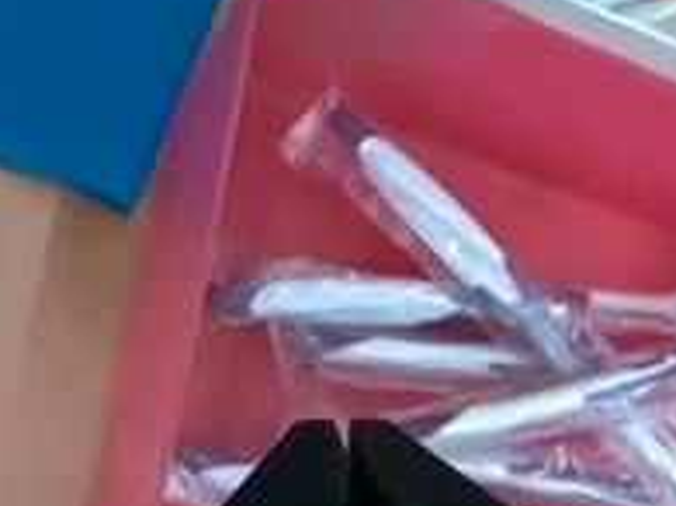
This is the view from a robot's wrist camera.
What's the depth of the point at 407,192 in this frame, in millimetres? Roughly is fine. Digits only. 302
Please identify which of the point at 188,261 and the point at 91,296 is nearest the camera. point at 188,261
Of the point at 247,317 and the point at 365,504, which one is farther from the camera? point at 247,317
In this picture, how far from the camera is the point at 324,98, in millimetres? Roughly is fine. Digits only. 300
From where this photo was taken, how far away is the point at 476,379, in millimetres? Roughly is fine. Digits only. 310
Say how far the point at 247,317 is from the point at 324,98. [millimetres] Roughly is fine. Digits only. 61
